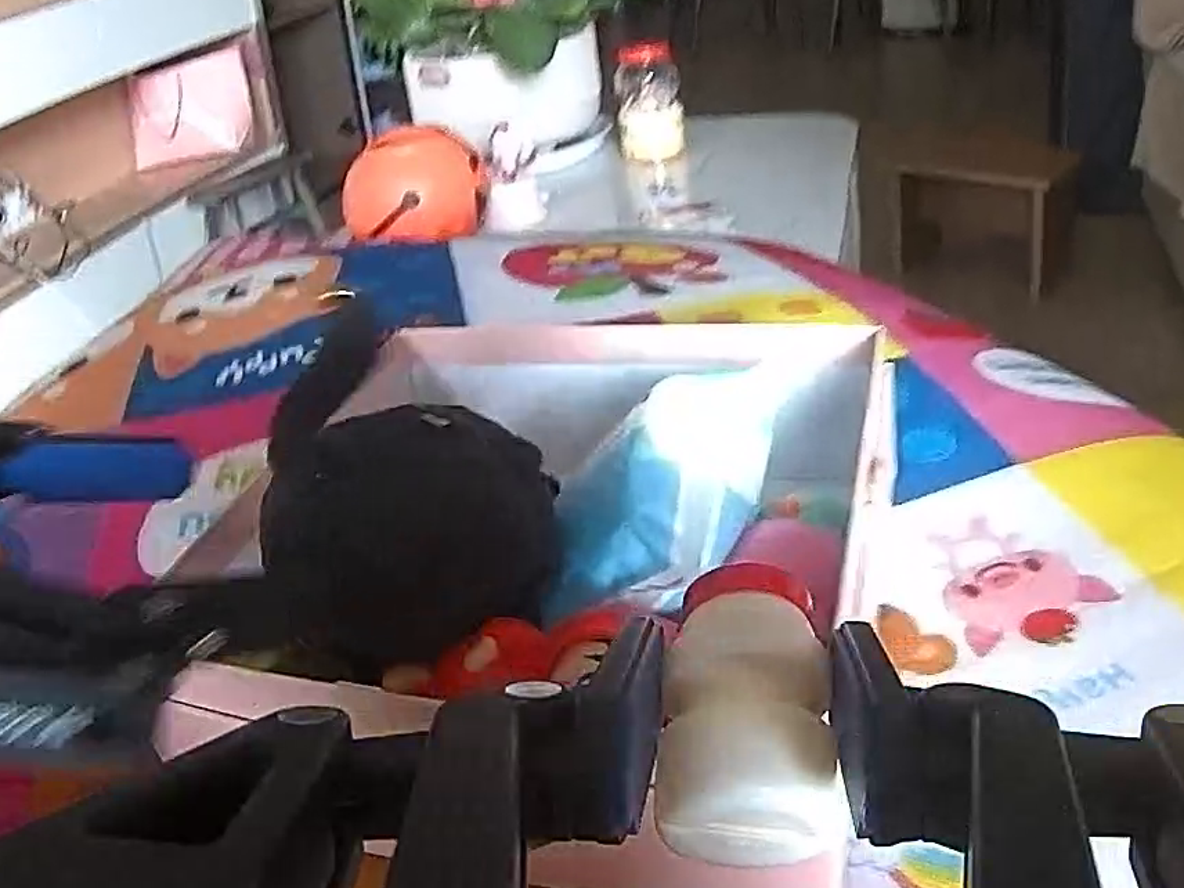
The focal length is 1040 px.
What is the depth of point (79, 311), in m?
1.777
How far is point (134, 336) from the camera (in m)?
0.539
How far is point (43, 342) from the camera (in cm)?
169.5
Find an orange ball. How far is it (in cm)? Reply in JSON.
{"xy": [417, 186], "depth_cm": 93.1}
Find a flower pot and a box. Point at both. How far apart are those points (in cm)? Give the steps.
Flower pot: pixel (462, 91), depth: about 116.4 cm
Box: pixel (562, 385), depth: about 38.3 cm
Gap in the image plane: about 44.8 cm
Depth gap = 116.4 - 38.3 = 78.1 cm
Total distance = sqrt(gap in the image plane^2 + depth gap^2) = sqrt(44.8^2 + 78.1^2) = 90.0 cm
